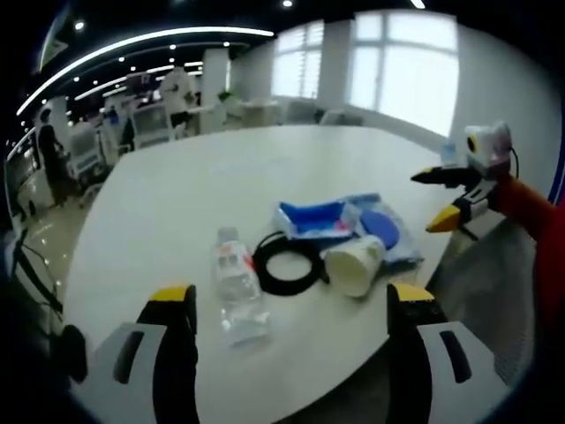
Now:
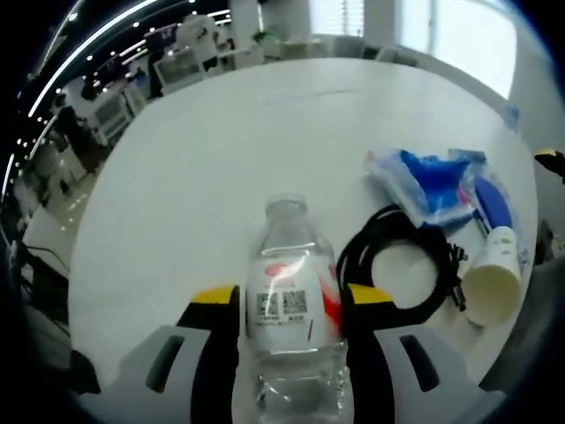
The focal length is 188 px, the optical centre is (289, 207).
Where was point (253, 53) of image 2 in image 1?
[217, 112]
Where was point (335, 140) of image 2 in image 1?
[259, 200]
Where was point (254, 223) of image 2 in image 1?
[207, 243]
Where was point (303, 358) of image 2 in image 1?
[223, 282]
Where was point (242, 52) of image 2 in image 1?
[206, 110]
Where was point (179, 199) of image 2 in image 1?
[163, 230]
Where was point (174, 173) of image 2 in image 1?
[158, 215]
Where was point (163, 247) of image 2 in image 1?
[154, 255]
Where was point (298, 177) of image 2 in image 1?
[233, 221]
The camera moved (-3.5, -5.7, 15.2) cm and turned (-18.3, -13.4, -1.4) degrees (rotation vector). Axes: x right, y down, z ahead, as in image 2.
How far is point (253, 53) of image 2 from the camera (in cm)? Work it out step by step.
Same point in image 1: (217, 112)
Lens distortion: too large to triangulate
Depth ~ 211.5 cm
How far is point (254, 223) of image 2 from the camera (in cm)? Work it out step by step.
Same point in image 1: (207, 243)
Lens distortion: too large to triangulate
Depth ~ 17.5 cm
